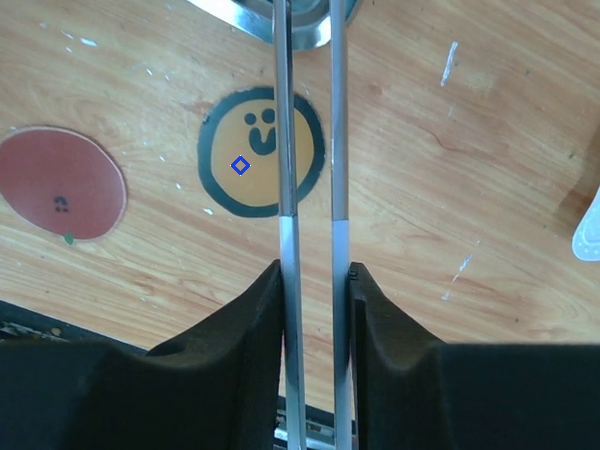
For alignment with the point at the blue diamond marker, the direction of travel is left.
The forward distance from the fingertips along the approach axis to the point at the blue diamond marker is 12 cm.
